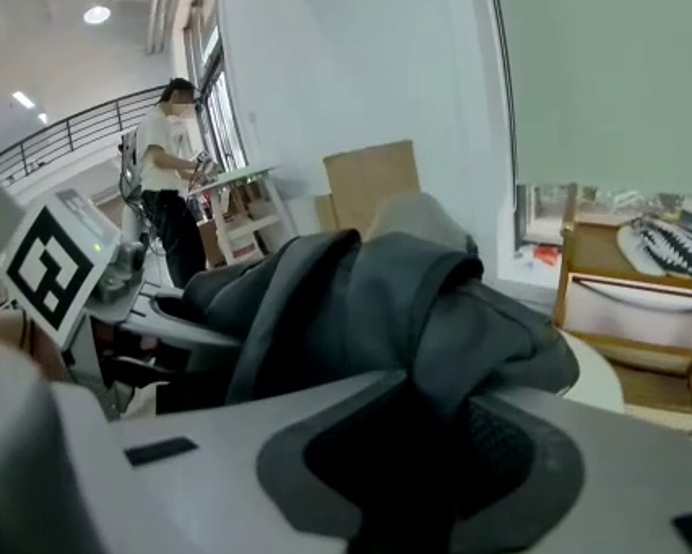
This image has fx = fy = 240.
Estimate the camera's range to the point at x=236, y=220. I need it in cm. Round it. Digits only.
Answer:
195
Which one is closer up, the point at x=559, y=260 or the point at x=624, y=119?
Answer:
point at x=624, y=119
What depth would a depth sensor at the camera report for the point at x=574, y=311? I need it in cm. Round it. Digits only.
Answer:
55
How far into the scene is the point at x=609, y=238, counting from the camera? I need it in cm. Round it. Digits only.
Answer:
43
Which lies at the greater depth: the point at x=312, y=119 or the point at x=247, y=153?
Answer:
point at x=247, y=153
distance the point at x=559, y=260 and the point at x=574, y=311
I need it in cm. Round it. Digits only.
Answer:
42
